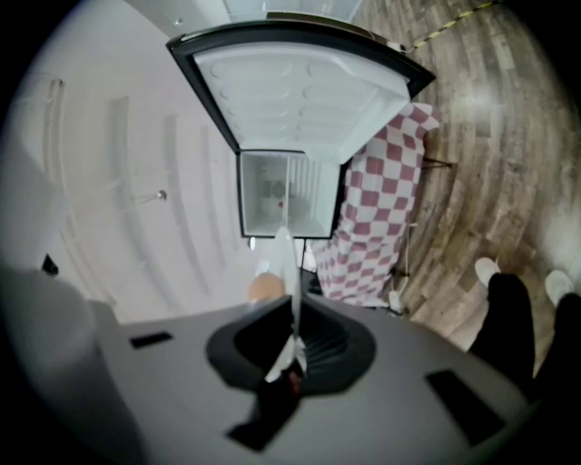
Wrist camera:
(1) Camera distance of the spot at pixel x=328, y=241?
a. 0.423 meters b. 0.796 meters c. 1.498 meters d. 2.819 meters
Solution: b.
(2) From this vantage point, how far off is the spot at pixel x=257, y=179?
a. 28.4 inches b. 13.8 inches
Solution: a.
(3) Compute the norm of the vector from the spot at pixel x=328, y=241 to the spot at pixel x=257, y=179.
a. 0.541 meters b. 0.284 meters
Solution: a.
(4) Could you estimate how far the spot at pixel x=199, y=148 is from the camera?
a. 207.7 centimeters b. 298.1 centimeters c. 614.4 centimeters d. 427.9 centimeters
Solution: b.
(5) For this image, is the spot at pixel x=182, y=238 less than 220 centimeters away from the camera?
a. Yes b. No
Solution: b.
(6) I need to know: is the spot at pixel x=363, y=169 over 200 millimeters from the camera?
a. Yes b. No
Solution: a.
